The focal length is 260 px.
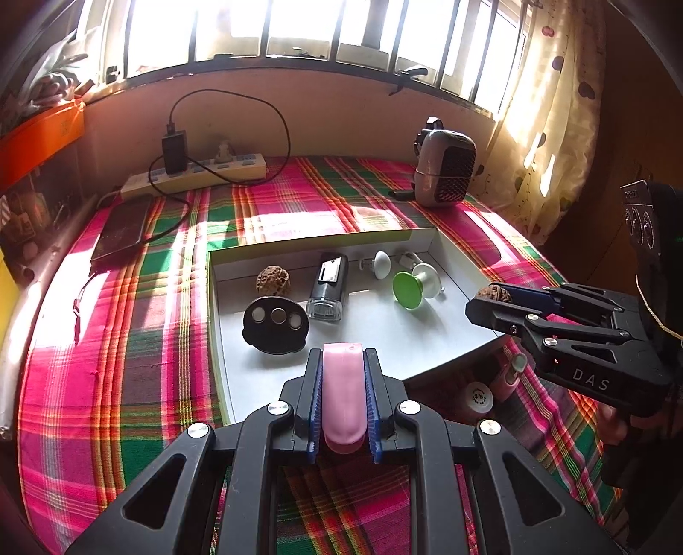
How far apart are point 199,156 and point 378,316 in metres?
0.469

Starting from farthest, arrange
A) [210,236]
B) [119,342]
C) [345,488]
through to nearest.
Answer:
[210,236] → [119,342] → [345,488]

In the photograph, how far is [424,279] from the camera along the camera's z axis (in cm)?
22.7

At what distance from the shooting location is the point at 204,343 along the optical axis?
0.585 ft

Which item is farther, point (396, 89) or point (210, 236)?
point (396, 89)

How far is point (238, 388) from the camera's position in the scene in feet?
0.514

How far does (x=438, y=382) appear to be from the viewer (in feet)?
0.605

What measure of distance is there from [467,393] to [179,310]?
0.776 feet

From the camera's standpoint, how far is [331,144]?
516 mm

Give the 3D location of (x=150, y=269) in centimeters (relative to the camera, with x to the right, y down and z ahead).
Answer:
(-19.8, -2.2, 22.0)

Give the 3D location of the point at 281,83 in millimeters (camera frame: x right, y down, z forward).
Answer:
(-115, -397, 380)

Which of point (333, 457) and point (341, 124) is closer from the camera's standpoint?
point (333, 457)

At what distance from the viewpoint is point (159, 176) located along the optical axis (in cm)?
32.8

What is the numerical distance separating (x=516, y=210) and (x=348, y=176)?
61.0 cm

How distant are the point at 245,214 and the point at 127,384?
240 millimetres

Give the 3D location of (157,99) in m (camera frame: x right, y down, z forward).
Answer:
(-0.340, -0.352, 0.297)

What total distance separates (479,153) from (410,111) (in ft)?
1.022

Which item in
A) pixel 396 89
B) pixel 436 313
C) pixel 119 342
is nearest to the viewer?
pixel 119 342

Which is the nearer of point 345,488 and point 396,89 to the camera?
point 345,488

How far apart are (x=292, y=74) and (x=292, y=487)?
591 millimetres

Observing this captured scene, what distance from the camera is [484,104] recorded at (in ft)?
1.820

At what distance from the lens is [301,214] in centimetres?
32.3

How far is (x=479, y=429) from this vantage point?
0.204 feet
